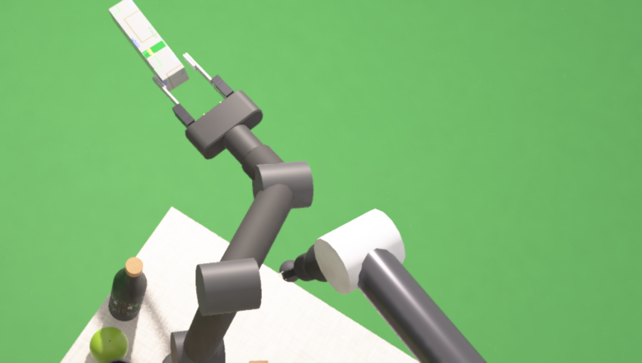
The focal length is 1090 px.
[request] I'd like the distance from the camera to the bottle at (128, 290).
[reply] 1.90 m
[request] The box at (148, 44) further away than pixel (257, 279)? (yes/no)
[reply] yes
[request] In terms of distance to the camera, which is greater: pixel (454, 361) or pixel (108, 344)?
[reply] pixel (108, 344)
